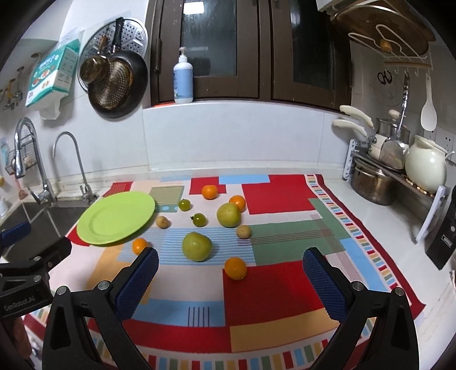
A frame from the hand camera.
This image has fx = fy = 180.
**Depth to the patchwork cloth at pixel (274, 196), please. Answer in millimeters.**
Looks like 469 millimeters.

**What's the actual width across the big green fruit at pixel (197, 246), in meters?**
0.050 meters or so.

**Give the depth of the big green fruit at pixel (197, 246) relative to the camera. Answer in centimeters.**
It's about 26.1 centimeters away.

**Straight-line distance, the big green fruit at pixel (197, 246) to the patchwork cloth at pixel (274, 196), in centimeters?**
Estimated: 28.0 centimeters.

